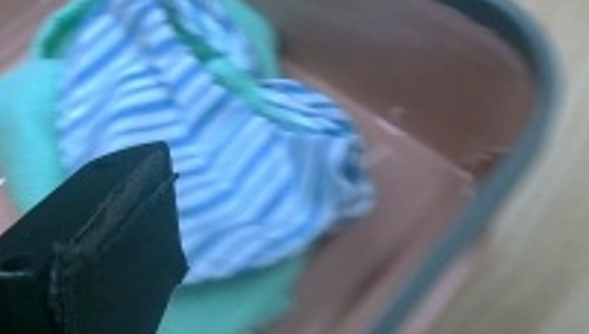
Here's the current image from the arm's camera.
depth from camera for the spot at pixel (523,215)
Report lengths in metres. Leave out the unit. 0.242
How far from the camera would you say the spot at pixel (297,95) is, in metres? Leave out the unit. 0.246
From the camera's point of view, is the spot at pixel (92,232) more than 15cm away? No.
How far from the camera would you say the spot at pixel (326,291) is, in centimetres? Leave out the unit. 23.9
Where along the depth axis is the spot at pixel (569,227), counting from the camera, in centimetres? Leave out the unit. 23.7
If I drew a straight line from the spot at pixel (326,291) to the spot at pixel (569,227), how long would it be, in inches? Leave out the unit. 3.9
